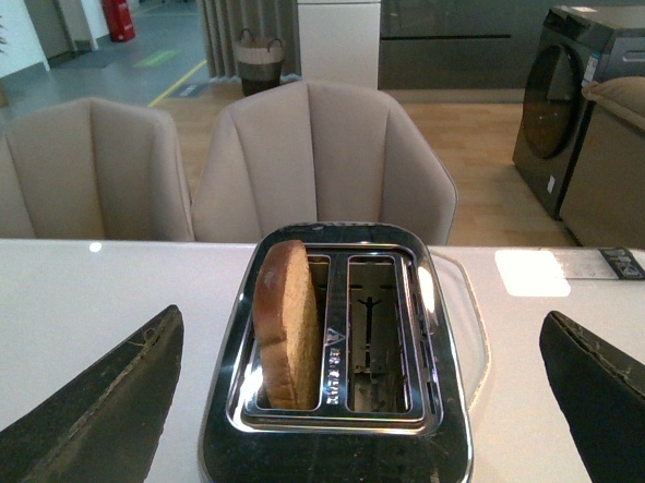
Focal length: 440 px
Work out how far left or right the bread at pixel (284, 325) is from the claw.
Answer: It comes to 3.2 centimeters left.
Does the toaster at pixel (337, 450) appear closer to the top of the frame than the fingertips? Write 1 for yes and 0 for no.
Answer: 0.
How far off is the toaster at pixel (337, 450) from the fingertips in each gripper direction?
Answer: 0.2 centimeters left, 13.7 centimeters down and 5.6 centimeters forward in the gripper frame.
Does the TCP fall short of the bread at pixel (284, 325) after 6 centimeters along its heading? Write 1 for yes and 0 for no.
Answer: 1
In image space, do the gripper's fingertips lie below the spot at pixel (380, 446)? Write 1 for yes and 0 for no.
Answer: 0.
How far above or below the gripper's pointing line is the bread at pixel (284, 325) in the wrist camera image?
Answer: Estimate: 10.6 centimeters down.
